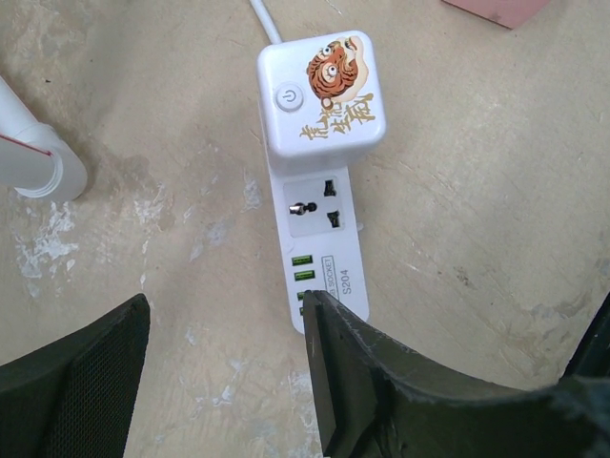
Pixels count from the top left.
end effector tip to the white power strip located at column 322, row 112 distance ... 100 mm
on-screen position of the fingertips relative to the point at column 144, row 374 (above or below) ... above
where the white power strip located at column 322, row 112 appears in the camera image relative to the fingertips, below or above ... above
